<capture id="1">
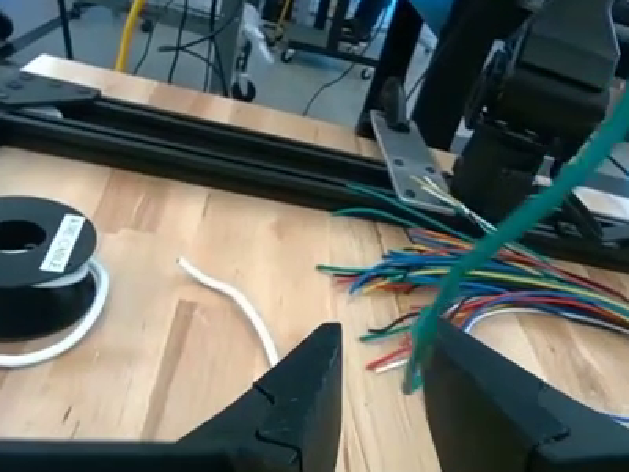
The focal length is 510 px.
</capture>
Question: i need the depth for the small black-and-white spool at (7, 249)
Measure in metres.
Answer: The camera is 0.240 metres from the small black-and-white spool at (7, 249).

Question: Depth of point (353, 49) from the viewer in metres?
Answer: The camera is 3.457 metres from point (353, 49).

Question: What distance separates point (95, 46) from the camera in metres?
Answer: Somewhere near 2.624 metres.

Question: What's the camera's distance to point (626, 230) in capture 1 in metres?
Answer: That's 0.425 metres.

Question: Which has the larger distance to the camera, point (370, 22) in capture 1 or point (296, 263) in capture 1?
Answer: Point (370, 22) in capture 1, I'd say.

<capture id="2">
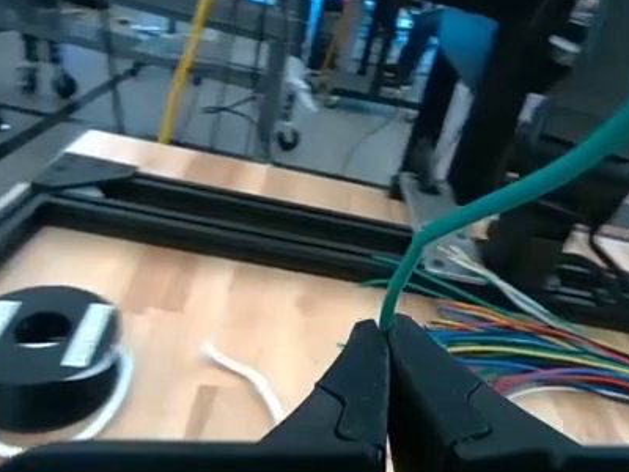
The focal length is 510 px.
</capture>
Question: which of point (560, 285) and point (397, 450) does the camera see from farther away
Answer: Point (560, 285), by depth.

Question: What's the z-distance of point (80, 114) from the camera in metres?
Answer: It's 2.462 metres away.

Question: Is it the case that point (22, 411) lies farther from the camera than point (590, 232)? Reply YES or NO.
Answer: NO

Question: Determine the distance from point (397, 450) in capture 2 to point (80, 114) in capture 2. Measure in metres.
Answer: Roughly 2.691 metres.

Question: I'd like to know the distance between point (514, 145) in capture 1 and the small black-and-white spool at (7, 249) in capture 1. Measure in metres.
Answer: About 0.331 metres.

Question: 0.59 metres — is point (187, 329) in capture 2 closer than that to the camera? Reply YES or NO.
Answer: YES

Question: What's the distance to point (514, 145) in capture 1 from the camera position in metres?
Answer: I'd say 0.378 metres.

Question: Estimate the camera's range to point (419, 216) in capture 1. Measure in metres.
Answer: Estimated at 0.388 metres.

